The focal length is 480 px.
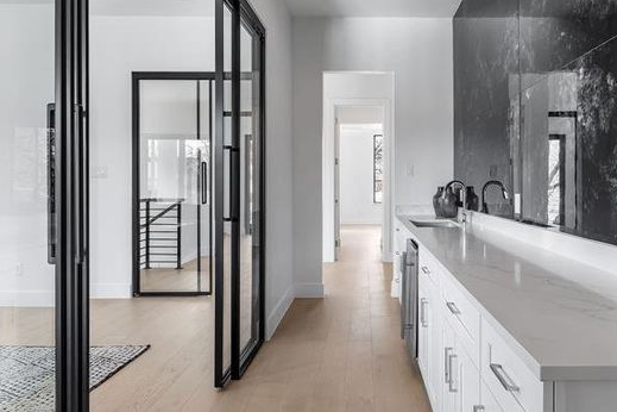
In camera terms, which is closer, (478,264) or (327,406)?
(478,264)

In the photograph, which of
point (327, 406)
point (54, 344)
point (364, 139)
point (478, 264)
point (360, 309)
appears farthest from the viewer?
point (364, 139)

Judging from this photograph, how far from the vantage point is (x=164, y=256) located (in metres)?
5.28

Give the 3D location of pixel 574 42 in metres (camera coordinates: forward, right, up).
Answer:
(1.94, 1.15, 0.71)

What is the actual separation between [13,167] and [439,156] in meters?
4.13

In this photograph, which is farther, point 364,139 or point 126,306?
point 364,139

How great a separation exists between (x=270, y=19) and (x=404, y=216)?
6.83 ft

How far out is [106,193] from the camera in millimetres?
5118

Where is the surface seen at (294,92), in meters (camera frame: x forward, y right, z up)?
(4.90, -0.12, 1.15)

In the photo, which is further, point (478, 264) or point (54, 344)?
point (478, 264)

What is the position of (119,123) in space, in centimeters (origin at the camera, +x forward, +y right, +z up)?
(511, -184, 83)

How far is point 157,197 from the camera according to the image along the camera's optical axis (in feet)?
17.0

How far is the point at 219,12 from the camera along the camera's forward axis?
289 centimetres

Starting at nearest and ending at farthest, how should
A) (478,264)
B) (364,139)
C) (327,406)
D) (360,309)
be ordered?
(478,264) < (327,406) < (360,309) < (364,139)

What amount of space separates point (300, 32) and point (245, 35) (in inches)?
66.6

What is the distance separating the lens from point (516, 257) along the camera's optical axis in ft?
6.77

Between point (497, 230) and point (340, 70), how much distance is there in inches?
101

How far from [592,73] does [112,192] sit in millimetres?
4527

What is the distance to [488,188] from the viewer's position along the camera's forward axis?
3.50m

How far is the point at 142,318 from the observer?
14.6ft

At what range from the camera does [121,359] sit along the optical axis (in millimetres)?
3480

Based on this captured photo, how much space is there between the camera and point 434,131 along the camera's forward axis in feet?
15.9

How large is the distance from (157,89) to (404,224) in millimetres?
3048
